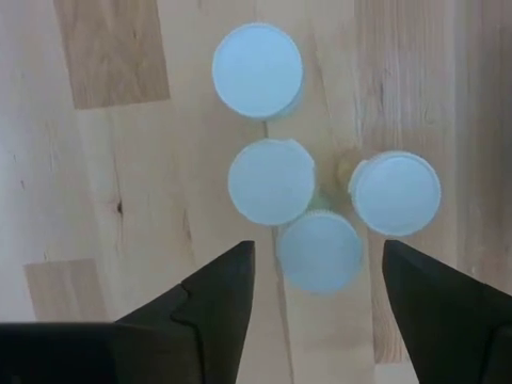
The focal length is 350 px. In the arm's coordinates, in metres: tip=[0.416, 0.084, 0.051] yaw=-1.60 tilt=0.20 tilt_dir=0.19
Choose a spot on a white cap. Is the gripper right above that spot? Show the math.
White cap: at (258, 70)
Going straight down, the gripper lands at: (322, 253)
Offset right in the image ≈ -0.019 m
Offset up in the image ≈ 0.054 m
Image right, in the arm's axes = (cos(yaw), sin(yaw)) = (cos(-1.60), sin(-1.60)) = (-0.029, -1.000)
Image up, in the arm's axes = (-sin(yaw), cos(yaw)) = (1.000, -0.029)
Move = offset right × image right + offset up × image up = -0.019 × (-0.029, -1.000) + 0.054 × (1.000, -0.029) = (0.055, 0.017) m
New position = tip + move = (0.416, 0.084) + (0.055, 0.017) = (0.471, 0.101) m
Distance to move = √(0.055² + 0.017²) = 0.058 m
Lined up (within 0.02 m)? 0.058 ≥ 0.02, so no
